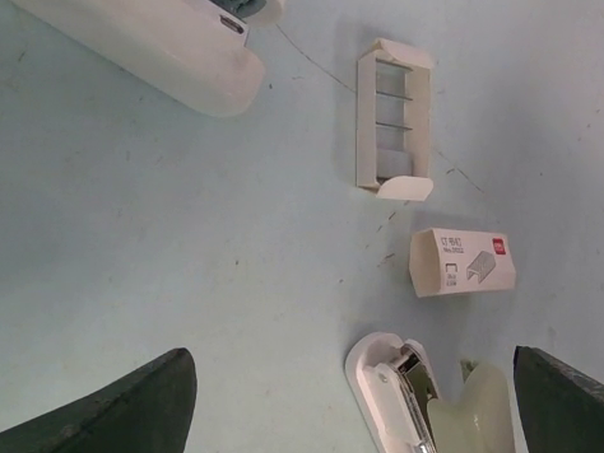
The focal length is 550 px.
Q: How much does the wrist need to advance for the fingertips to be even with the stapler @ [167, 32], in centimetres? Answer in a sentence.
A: Along where the gripper points, the separation between its tips and the stapler @ [167, 32] is 7.0 centimetres.
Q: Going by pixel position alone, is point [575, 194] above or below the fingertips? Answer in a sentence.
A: Point [575, 194] appears above the fingertips in the photo.
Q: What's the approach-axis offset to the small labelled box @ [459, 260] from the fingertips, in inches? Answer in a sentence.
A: The approach-axis offset between the TCP and the small labelled box @ [459, 260] is 3.5 inches.
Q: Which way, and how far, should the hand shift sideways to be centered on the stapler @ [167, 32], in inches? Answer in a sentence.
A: Measured sideways from the fingers, the position of the stapler @ [167, 32] is 2.0 inches left.
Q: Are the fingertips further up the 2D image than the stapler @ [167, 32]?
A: No.
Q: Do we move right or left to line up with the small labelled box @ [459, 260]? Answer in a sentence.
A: With the gripper as reference, the small labelled box @ [459, 260] sits to the right.
